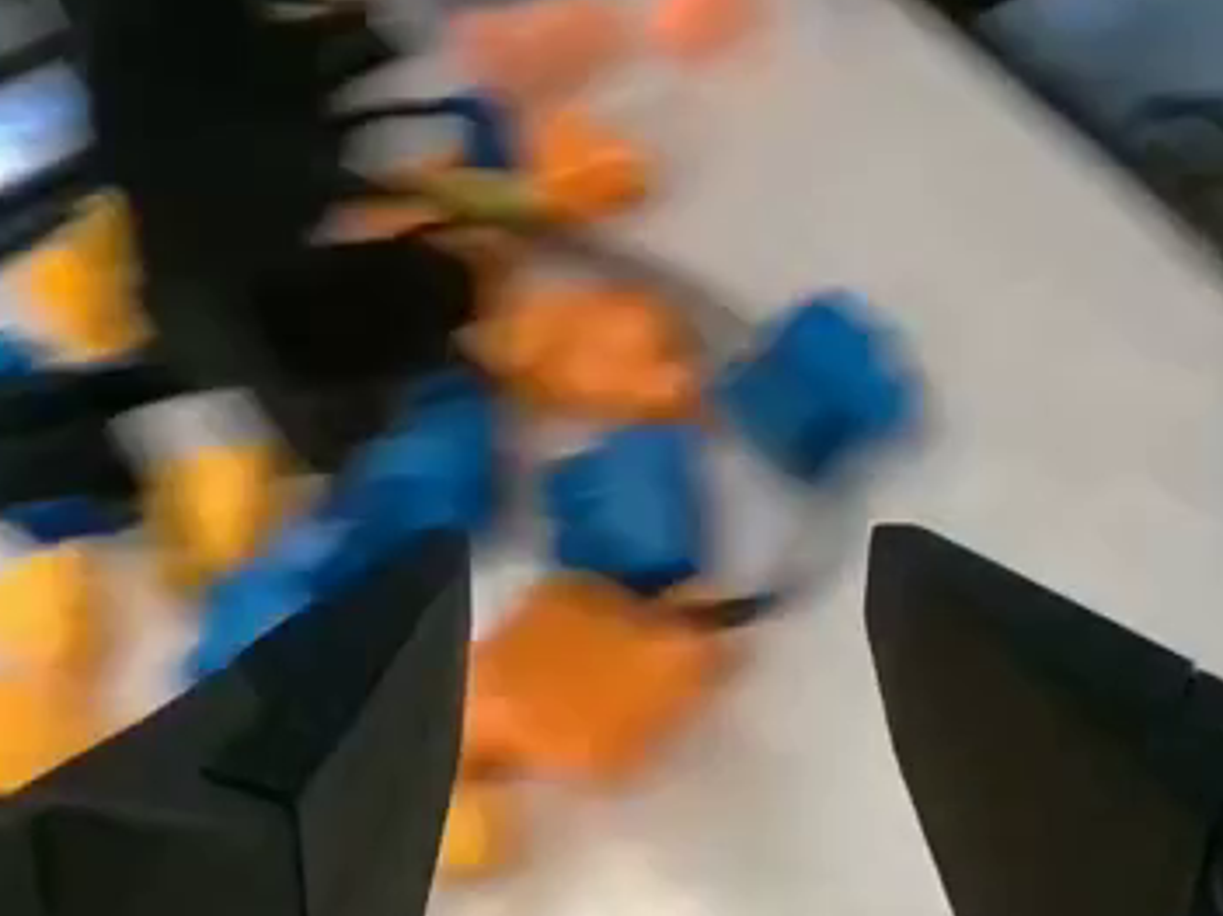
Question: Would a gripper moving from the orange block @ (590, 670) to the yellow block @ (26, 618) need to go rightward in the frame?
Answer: no

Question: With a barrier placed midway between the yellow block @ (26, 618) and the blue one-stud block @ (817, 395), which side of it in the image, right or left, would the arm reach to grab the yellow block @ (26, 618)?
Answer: left

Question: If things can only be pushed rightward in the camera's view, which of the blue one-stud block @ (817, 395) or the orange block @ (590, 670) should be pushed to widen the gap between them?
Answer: the blue one-stud block

